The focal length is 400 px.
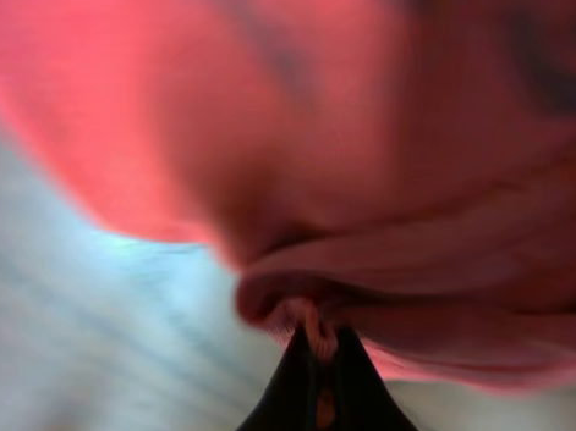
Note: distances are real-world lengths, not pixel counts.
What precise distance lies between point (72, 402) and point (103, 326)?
1.50 inches

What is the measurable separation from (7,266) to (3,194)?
0.025 metres

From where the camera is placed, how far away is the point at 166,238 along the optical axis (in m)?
0.124

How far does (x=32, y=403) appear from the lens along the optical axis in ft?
0.505

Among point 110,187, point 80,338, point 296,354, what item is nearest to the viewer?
point 296,354

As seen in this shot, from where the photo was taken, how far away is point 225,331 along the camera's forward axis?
141 millimetres

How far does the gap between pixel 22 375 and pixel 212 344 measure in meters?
0.068

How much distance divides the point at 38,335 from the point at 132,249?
0.049 m

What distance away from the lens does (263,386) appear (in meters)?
0.151

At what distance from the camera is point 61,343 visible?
0.144 meters

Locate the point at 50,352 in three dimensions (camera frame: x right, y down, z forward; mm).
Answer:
(-82, 48, 145)

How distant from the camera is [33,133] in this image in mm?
112

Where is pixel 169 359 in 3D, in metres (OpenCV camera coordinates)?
(-0.042, 0.052, 0.146)

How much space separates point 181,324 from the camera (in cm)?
14.0

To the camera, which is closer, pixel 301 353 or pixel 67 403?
pixel 301 353

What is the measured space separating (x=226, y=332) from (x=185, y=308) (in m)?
0.017

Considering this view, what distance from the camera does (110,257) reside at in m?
0.130

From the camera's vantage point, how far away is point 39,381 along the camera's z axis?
150 millimetres

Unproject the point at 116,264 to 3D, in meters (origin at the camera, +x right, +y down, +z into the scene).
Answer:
(-0.054, 0.016, 0.131)

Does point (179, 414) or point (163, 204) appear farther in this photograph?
point (179, 414)

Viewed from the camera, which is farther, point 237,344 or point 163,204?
point 237,344

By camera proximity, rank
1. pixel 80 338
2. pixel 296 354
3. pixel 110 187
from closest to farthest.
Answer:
pixel 296 354, pixel 110 187, pixel 80 338

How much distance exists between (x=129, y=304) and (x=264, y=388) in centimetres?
5.9
